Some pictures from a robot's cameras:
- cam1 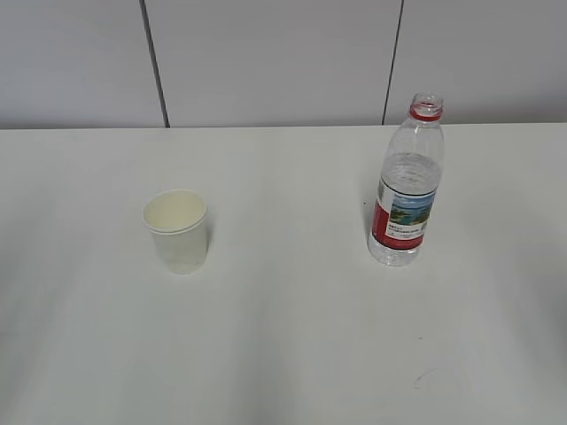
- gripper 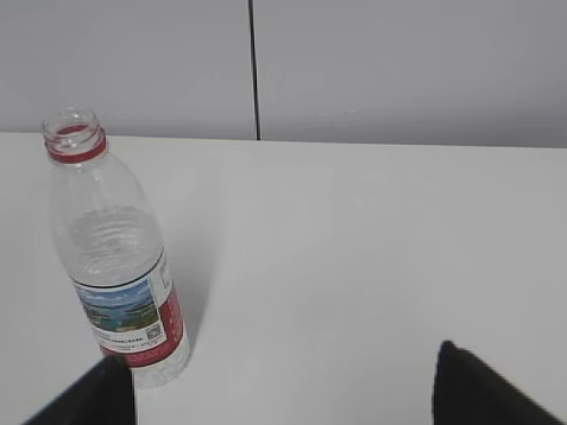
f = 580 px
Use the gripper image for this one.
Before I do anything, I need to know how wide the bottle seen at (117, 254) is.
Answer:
Around 0.06 m
